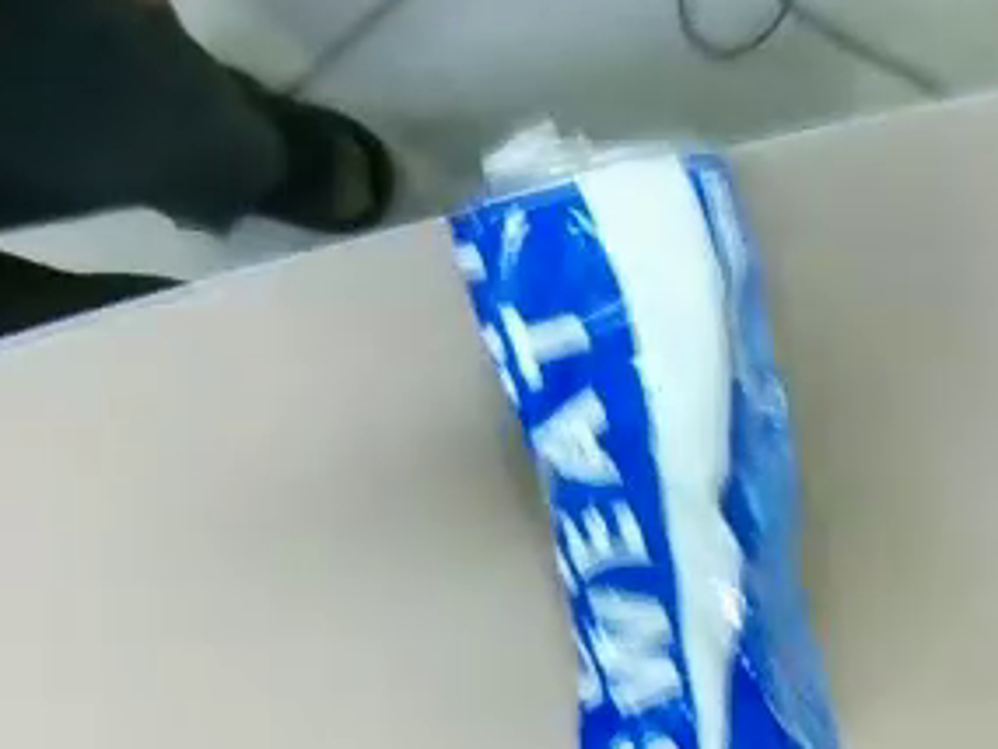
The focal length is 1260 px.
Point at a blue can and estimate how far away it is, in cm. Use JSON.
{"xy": [607, 271], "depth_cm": 21.0}
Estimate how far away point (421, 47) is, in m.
1.123
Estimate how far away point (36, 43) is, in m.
0.550
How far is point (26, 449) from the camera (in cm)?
28.1
